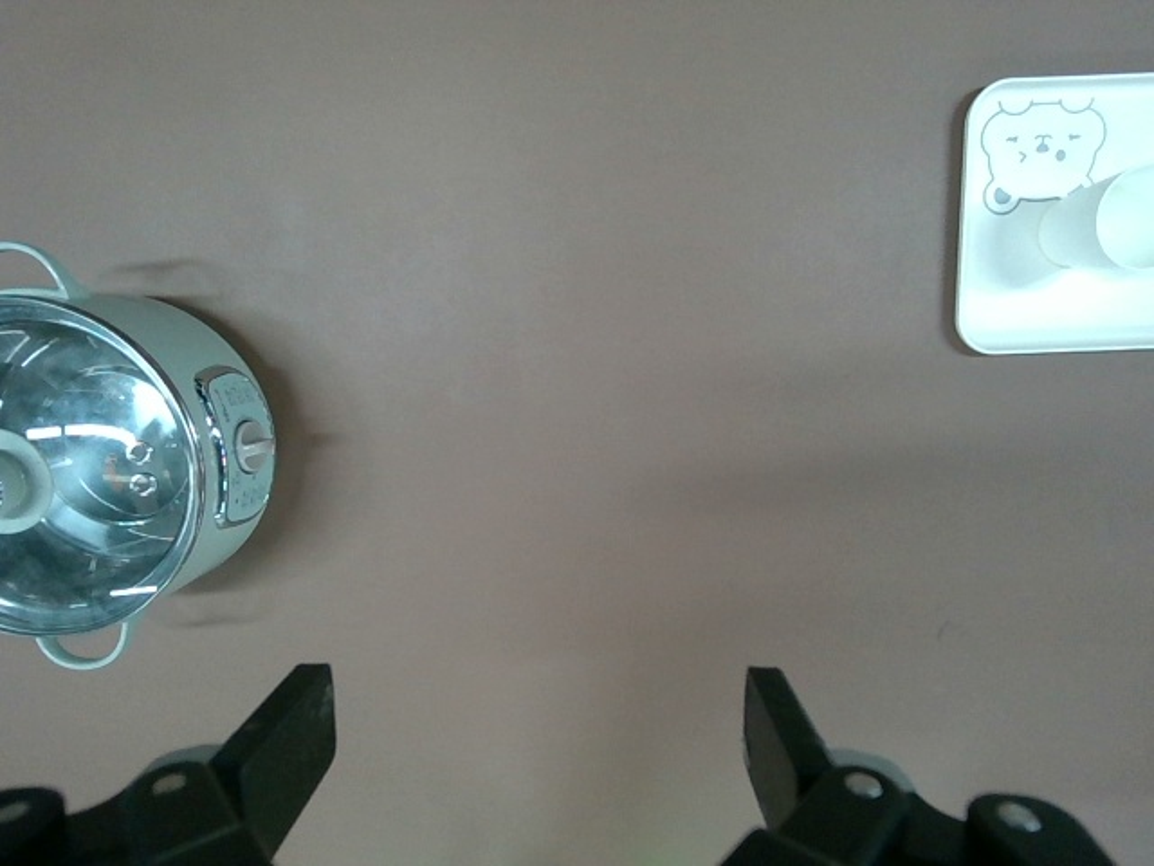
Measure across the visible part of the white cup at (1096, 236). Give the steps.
Real span ≈ 6.2 cm
Opposite edges: (1096, 183), (1096, 267)
Apparent span = 267 − 183 = 84 px
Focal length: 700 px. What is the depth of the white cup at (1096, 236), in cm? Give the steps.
Distance from the camera = focal length × real span / apparent span = 700 × 6.2 / 84 = 51.7 cm
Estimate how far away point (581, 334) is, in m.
0.60
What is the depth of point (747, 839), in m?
0.09
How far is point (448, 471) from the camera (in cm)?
62.1
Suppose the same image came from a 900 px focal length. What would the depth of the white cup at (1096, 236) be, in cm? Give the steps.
Distance from the camera = focal length × real span / apparent span = 900 × 6.2 / 84 = 66.4 cm
